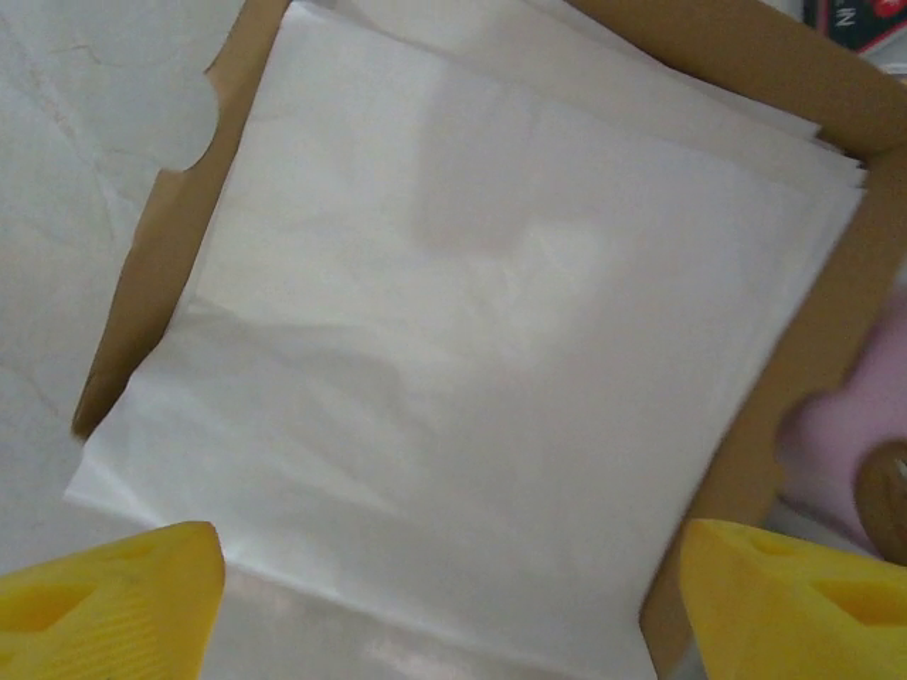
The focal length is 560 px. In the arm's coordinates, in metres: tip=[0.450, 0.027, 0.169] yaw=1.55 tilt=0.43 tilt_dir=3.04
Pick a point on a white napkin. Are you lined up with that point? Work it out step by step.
White napkin: pixel (445, 383)
Spot straight below the gripper: (436, 436)
Error right in the image ≈ 0.004 m
Error up in the image ≈ 0.018 m
Image right, in the arm's axes = (cos(yaw), sin(yaw)) = (cos(1.55), sin(1.55)) = (0.021, 1.000)
Image up, in the arm's axes = (-sin(yaw), cos(yaw)) = (-1.000, 0.021)
Move = error right × image right + error up × image up = 0.004 × (0.021, 1.000) + 0.018 × (-1.000, 0.021) = (-0.018, 0.004) m
Goal = tip + move = (0.450, 0.027) + (-0.018, 0.004) = (0.432, 0.031) m
Distance to move = √((-0.018)² + 0.004²) = 0.018 m
Lined up (within 0.02 m)? 0.018 < 0.02, so yes
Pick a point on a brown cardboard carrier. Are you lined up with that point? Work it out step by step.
Brown cardboard carrier: pixel (739, 46)
Spot straight below the gripper: (436, 436)
Error right in the image ≈ 0.105 m
Error up in the image ≈ 0.134 m
Image right, in the arm's axes = (cos(yaw), sin(yaw)) = (cos(1.55), sin(1.55)) = (0.021, 1.000)
Image up, in the arm's axes = (-sin(yaw), cos(yaw)) = (-1.000, 0.021)
Move = error right × image right + error up × image up = 0.105 × (0.021, 1.000) + 0.134 × (-1.000, 0.021) = (-0.132, 0.108) m
Goal = tip + move = (0.450, 0.027) + (-0.132, 0.108) = (0.318, 0.135) m
Distance to move = √((-0.132)² + 0.108²) = 0.171 m
Lined up (within 0.02 m)? 0.171 ≥ 0.02, so no
